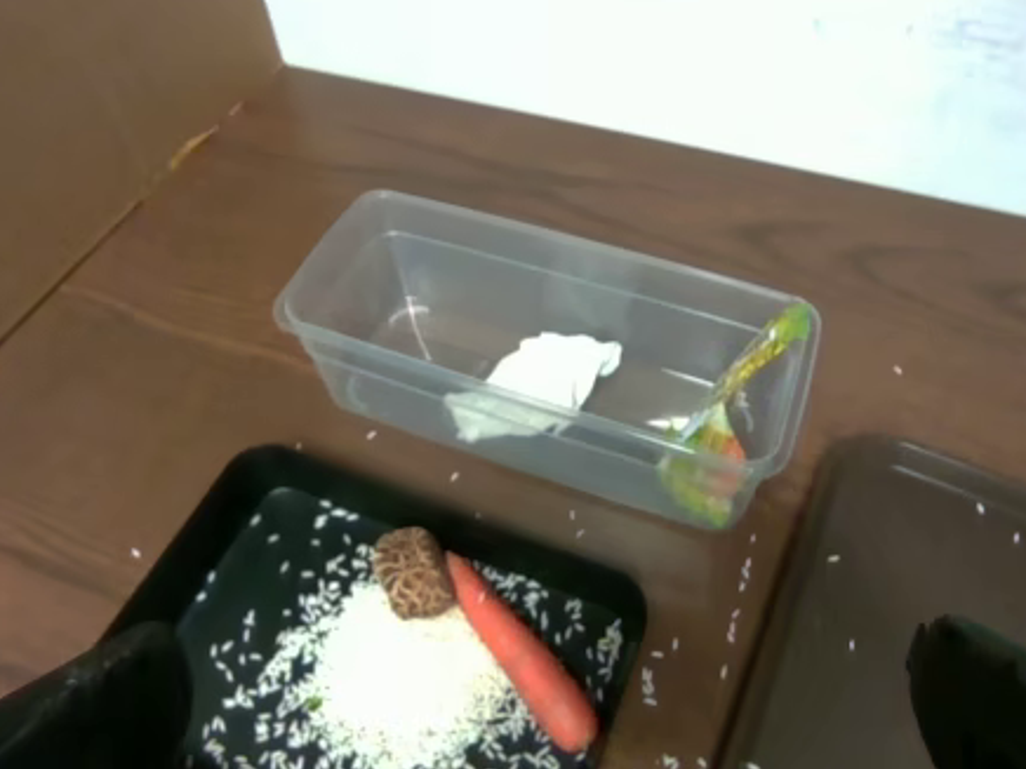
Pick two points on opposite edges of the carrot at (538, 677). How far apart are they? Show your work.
Real size ≈ 13.1 cm
Opposite edges: (448, 558), (588, 744)
Size in the image = √((588 − 448)² + (744 − 558)²) = 233 px
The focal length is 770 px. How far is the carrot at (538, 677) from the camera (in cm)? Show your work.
Distance from the camera = focal length × real size ÷ size in the image = 770 × 13.1 ÷ 233 = 43.3 cm
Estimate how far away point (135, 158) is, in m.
0.66
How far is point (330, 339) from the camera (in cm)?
45.6
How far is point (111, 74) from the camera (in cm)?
61.8
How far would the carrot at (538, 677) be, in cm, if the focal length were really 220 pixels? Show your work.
Distance from the camera = focal length × real size ÷ size in the image = 220 × 13.1 ÷ 233 = 12.4 cm
